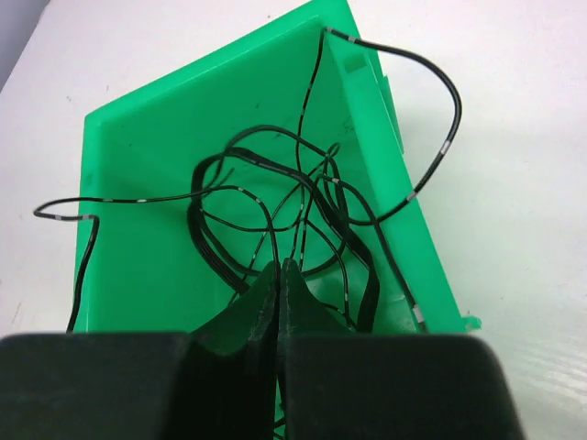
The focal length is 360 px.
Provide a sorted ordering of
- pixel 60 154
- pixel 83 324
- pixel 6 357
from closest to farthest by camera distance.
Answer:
pixel 6 357
pixel 83 324
pixel 60 154

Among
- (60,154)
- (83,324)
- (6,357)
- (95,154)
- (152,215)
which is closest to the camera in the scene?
(6,357)

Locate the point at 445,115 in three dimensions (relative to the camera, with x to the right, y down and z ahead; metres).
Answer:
(0.075, -0.053, 0.180)

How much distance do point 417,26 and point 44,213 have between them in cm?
29.0

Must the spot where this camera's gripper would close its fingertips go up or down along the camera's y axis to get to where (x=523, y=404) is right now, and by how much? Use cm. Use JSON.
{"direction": "down", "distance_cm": 4.8}

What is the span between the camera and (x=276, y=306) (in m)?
0.098

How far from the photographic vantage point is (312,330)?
79 mm

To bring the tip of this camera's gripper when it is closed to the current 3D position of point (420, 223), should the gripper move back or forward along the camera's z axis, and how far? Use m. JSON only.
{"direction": "back", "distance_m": 0.060}

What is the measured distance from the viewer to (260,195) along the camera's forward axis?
198 mm

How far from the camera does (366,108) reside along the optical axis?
0.345 feet

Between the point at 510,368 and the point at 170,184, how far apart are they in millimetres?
170

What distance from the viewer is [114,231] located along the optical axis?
143 mm

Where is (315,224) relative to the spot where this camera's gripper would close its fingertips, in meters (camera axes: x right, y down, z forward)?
(0.015, -0.018, 0.032)

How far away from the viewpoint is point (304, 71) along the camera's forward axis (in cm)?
14.2

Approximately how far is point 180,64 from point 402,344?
0.290 metres

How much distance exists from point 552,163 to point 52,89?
1.301 ft

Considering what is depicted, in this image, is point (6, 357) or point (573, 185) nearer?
point (6, 357)

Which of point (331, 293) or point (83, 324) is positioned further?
point (331, 293)

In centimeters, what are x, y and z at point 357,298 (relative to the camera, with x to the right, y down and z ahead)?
(2.8, 3.4, 16.3)

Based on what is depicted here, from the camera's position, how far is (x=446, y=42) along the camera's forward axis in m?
0.192

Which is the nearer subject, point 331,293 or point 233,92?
point 233,92

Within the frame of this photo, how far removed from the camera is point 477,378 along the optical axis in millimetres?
31

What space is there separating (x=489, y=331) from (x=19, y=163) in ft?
1.241

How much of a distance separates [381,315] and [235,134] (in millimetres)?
105

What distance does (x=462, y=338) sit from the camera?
0.034m

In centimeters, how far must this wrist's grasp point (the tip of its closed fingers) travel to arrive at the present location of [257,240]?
4.6

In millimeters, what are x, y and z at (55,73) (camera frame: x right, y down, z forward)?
(-229, -142, 343)
